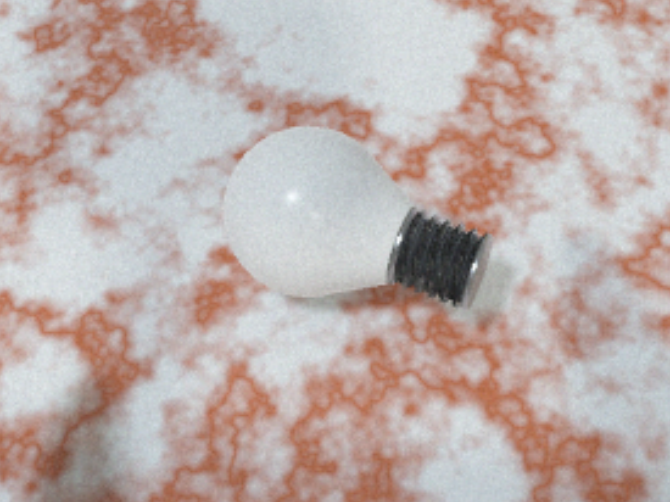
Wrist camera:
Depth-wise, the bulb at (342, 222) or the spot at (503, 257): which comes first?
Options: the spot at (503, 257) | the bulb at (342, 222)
the bulb at (342, 222)
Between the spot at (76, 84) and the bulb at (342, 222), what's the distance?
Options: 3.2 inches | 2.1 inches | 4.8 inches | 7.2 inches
3.2 inches
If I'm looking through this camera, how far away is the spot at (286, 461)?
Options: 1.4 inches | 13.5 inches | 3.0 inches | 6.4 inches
6.4 inches
